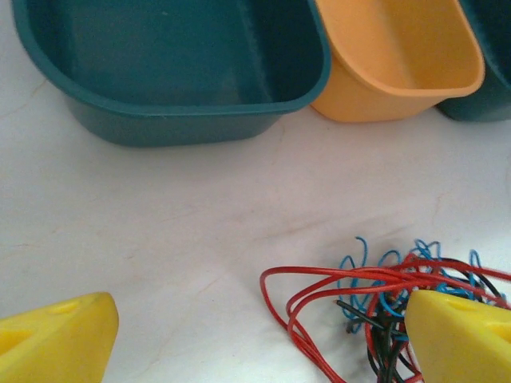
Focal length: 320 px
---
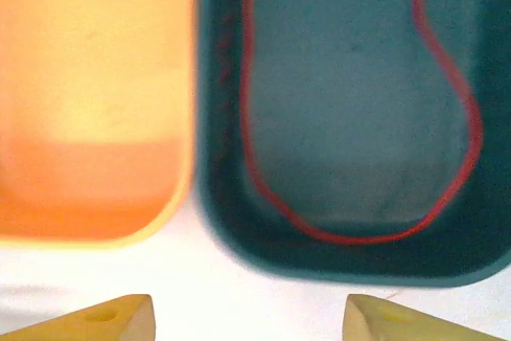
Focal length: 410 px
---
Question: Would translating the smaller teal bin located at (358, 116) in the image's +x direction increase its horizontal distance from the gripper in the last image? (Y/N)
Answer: Y.

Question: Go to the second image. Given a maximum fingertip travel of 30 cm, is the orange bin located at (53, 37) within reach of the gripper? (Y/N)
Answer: Y.

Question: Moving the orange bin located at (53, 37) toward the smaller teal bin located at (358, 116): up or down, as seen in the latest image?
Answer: down

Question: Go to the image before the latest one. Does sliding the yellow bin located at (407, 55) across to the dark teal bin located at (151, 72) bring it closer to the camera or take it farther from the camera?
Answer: closer

